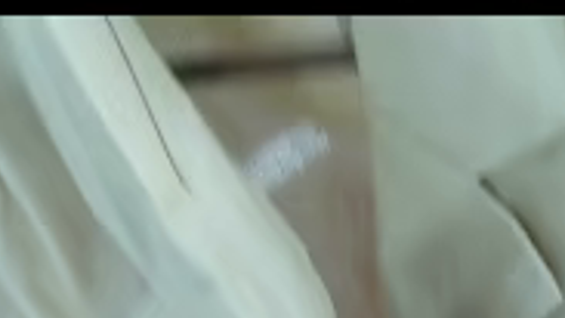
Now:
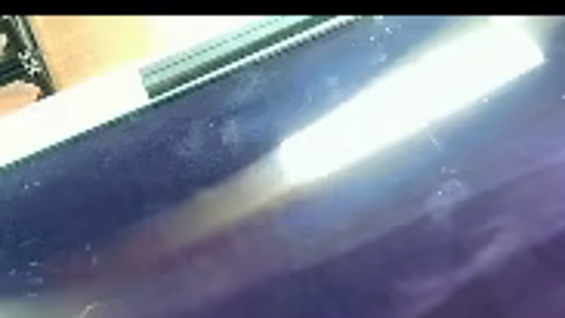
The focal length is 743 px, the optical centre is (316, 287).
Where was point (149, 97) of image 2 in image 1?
out of view
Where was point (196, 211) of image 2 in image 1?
out of view
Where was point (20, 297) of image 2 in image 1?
out of view
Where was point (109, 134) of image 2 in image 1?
out of view
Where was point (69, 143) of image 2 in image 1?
out of view
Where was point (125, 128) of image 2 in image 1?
out of view
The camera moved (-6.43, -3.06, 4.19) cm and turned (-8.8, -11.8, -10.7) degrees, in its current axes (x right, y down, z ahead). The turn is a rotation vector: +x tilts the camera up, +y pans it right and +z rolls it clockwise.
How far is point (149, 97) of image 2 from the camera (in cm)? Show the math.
Same point in image 1: out of view, so can't triangulate
Estimated depth ~ 91.0 cm
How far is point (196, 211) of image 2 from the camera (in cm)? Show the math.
Same point in image 1: out of view, so can't triangulate
Estimated depth ~ 80.1 cm
